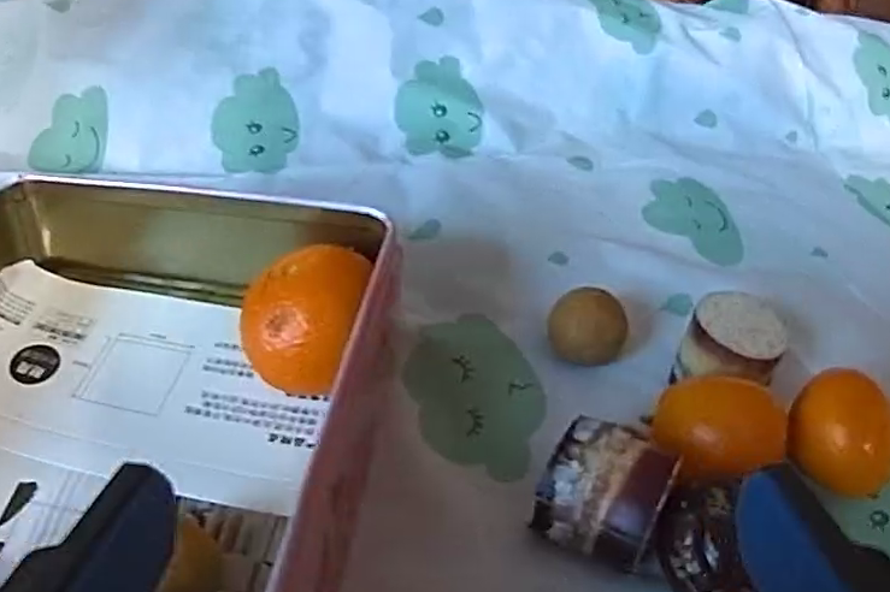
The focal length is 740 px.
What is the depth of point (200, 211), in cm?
23.6
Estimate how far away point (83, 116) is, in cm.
33.6
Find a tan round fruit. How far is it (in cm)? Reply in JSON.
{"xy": [584, 321], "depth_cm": 23.6}
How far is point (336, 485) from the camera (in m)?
0.16
